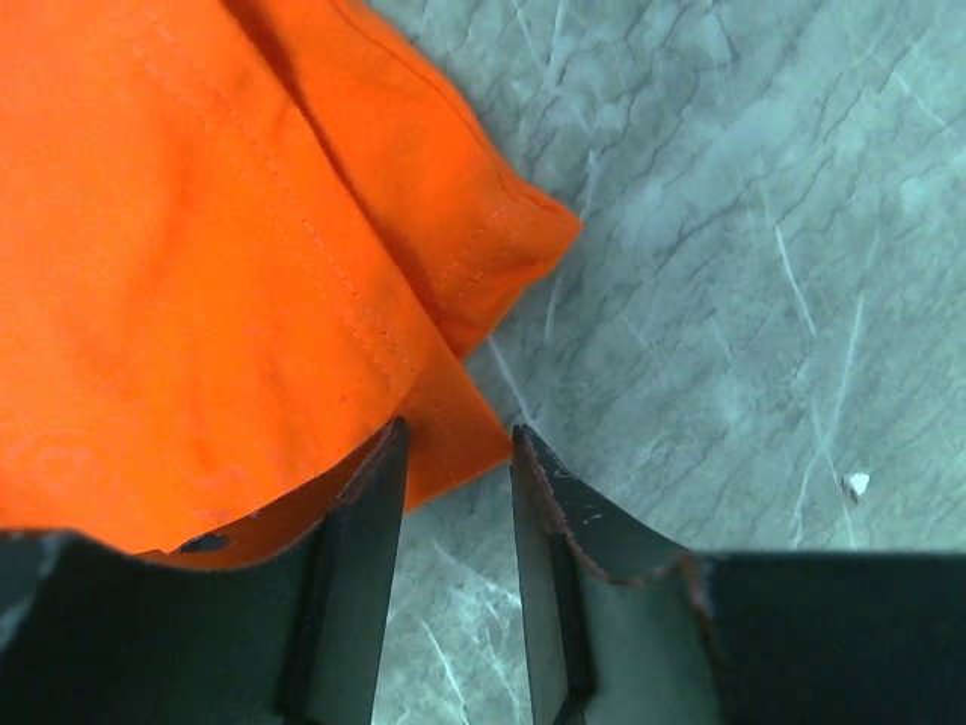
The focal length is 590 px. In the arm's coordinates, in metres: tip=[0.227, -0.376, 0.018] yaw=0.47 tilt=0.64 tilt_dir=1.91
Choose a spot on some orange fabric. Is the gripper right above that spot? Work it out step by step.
Orange fabric: at (266, 230)
Spot straight below the gripper: (456, 432)
Offset right in the picture: about -0.044 m
Offset up in the picture: about 0.050 m
Picture right, in the arm's axes = (cos(yaw), sin(yaw)) = (cos(0.47), sin(0.47)) = (0.892, 0.453)
Picture up, in the arm's axes = (-sin(yaw), cos(yaw)) = (-0.453, 0.892)
Move = offset right * picture right + offset up * picture up = -0.044 * (0.892, 0.453) + 0.050 * (-0.453, 0.892) = (-0.062, 0.025) m
Target = tip + move = (0.227, -0.376) + (-0.062, 0.025) = (0.165, -0.351) m
Length of the move = sqrt((-0.062)^2 + 0.025^2) = 0.067 m
Lined up (within 0.02 m)? 0.067 >= 0.02, so no
